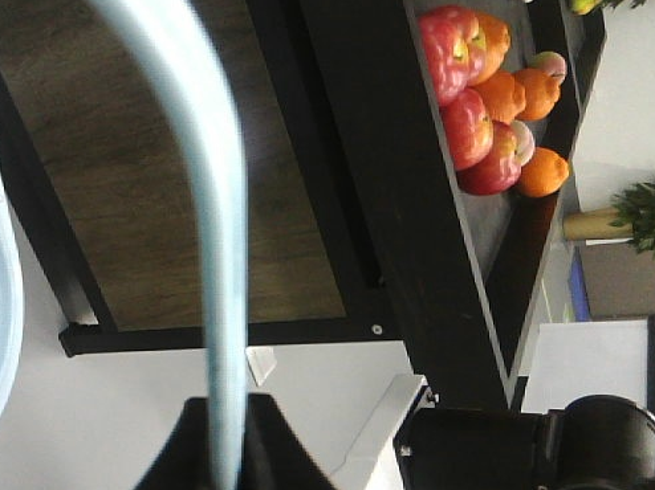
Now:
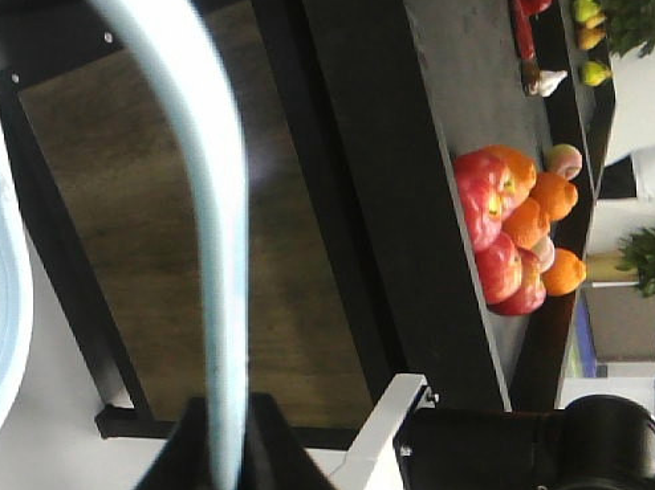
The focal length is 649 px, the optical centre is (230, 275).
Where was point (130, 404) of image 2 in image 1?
[94, 319]
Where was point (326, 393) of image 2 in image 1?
[291, 282]
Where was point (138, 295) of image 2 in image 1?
[93, 193]
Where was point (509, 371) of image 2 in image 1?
[487, 265]
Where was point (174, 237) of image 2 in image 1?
[125, 120]
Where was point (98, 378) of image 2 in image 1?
[61, 295]
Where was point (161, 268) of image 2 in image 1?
[114, 158]
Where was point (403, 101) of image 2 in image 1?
out of view
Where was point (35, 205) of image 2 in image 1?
out of view
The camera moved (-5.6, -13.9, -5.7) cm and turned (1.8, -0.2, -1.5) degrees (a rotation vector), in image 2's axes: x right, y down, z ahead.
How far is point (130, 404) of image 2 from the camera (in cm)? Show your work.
In image 1: (94, 319)
Lens distortion: small
With the camera's turn undone = (94, 319) rotated by (-1.8, 0.2, 1.5) degrees = (95, 336)
Shift in y = 336 − 404 = -68 px
Pixels from centre = 336 − 275 = 61 px
Depth = (focal length × move down − pixels from centre × move ahead) / shift = (649 × (-13.9) − 61 × (-5.7)) / (-68) = (-9021.1 − (-347.7)) / (-68) = -8673.4 / (-68) = 127.5 cm
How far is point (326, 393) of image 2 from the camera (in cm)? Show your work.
In image 1: (291, 282)
Lens distortion: small
With the camera's turn undone = (291, 282) rotated by (-1.8, 0.2, 1.5) degrees = (293, 304)
Shift in y = 304 − 393 = -89 px
Pixels from centre = 304 − 275 = 29 px
Depth = (focal length × move down − pixels from centre × move ahead) / shift = (649 × (-13.9) − 29 × (-5.7)) / (-89) = (-9021.1 − (-165.3)) / (-89) = -8855.8 / (-89) = 99.5 cm
